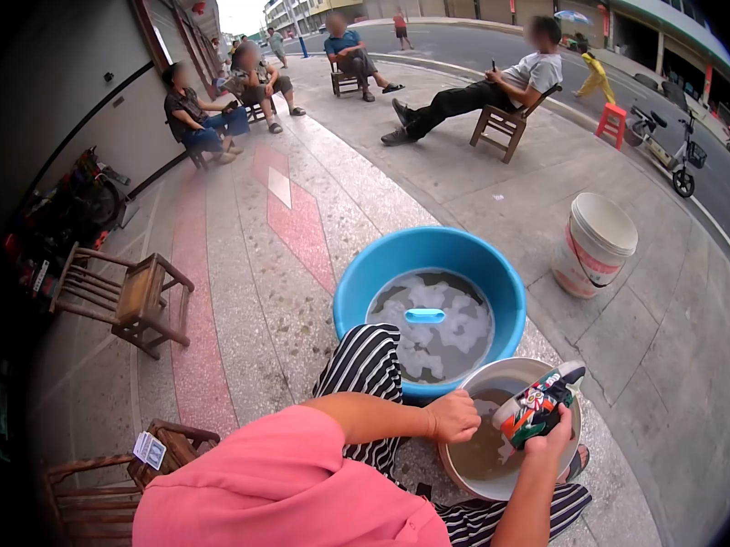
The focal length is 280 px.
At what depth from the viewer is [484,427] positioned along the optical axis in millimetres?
607

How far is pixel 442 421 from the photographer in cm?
41.2

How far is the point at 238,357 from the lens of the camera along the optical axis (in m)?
0.988

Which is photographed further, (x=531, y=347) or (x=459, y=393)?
(x=531, y=347)

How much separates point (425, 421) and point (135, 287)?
123.5 centimetres

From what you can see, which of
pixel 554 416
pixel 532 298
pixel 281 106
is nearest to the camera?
pixel 554 416

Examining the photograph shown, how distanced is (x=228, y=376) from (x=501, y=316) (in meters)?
1.005

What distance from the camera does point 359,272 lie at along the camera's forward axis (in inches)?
33.73

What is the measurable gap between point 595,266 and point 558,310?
0.226 metres

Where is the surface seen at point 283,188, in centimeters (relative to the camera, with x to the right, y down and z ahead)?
(-49.3, -52.4, 161.1)

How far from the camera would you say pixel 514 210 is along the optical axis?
4.096ft

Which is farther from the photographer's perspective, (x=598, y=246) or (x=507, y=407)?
(x=598, y=246)

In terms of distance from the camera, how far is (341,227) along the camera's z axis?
4.269 ft

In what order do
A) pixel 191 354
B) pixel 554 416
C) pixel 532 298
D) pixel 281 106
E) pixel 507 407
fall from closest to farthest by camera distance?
pixel 554 416 < pixel 507 407 < pixel 532 298 < pixel 191 354 < pixel 281 106

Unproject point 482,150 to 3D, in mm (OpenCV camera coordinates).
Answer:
(809, -862, 1695)

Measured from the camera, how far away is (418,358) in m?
0.832

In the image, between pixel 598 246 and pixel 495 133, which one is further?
pixel 495 133

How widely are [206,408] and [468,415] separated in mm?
962

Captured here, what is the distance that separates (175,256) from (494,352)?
1.782 meters

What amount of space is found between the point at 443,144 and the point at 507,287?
54.42 inches

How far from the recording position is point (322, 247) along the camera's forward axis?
1245 mm

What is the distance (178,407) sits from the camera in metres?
0.886

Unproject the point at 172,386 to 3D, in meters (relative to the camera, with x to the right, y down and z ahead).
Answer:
(-0.854, 0.485, 0.948)
